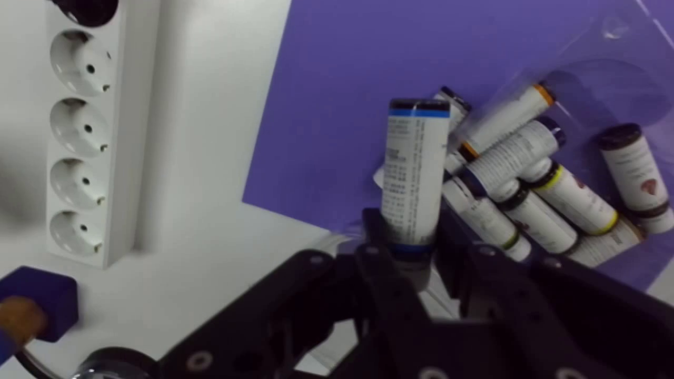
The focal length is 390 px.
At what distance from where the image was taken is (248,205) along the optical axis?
0.307 m

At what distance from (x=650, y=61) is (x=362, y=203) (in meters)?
0.188

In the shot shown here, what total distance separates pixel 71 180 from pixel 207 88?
0.393 feet

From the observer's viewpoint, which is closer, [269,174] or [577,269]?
[577,269]

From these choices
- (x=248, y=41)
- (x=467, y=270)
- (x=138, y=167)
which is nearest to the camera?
(x=467, y=270)

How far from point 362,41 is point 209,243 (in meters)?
0.201

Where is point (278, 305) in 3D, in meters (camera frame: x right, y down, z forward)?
(-0.015, 0.029, 0.098)

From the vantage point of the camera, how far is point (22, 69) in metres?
0.280

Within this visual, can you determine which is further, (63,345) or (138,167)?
(63,345)

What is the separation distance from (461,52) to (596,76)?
8.9 cm

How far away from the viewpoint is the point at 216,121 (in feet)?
0.927

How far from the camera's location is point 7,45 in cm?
27.4

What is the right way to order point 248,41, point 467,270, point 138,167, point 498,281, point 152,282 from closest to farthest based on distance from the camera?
point 498,281, point 467,270, point 248,41, point 138,167, point 152,282

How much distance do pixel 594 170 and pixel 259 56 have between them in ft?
0.808

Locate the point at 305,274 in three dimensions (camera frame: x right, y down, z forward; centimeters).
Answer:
(-1.0, 2.4, 11.2)

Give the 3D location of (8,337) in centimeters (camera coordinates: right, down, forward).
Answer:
(-25.2, 11.2, 29.6)

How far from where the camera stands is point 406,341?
0.257 ft

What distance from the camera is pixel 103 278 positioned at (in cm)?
34.7

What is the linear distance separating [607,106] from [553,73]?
0.044 m

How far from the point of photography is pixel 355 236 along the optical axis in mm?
308

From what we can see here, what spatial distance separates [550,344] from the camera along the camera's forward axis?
0.078m

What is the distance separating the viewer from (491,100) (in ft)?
0.848

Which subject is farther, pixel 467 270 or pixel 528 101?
pixel 528 101
